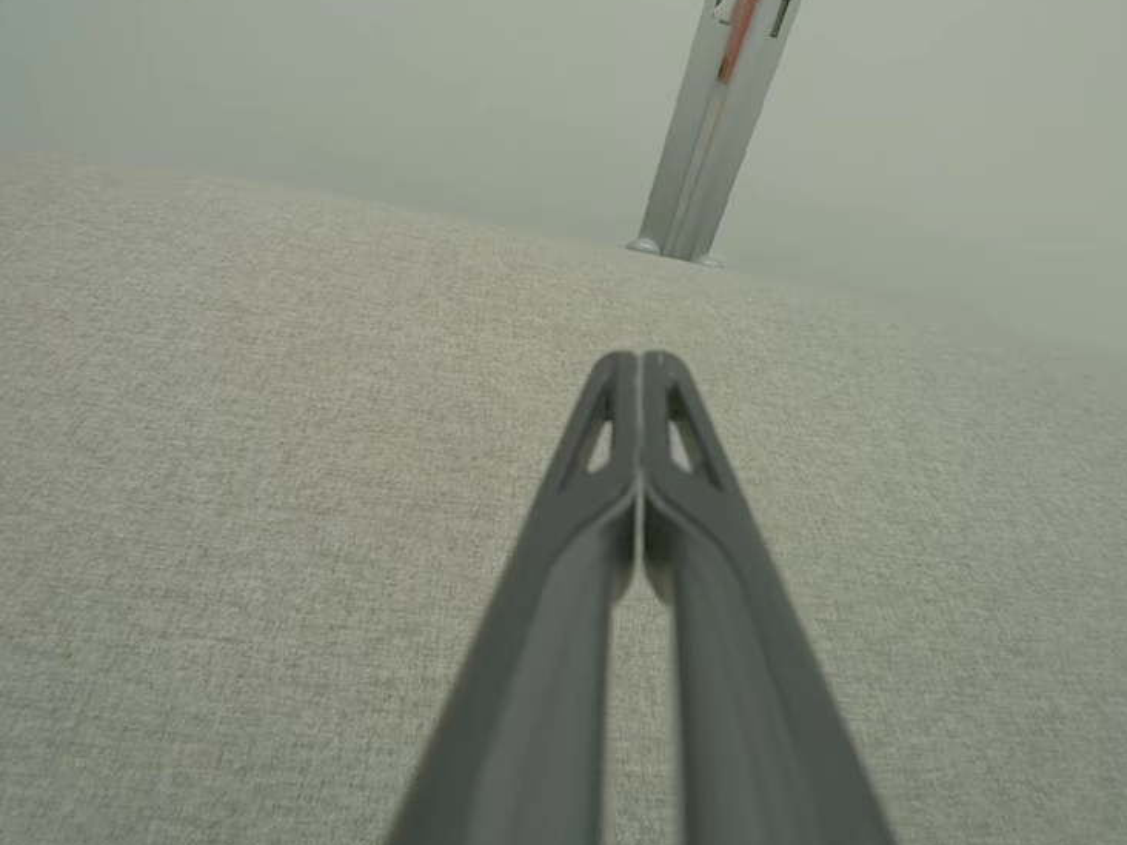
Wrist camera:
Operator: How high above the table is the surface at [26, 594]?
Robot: 0 millimetres
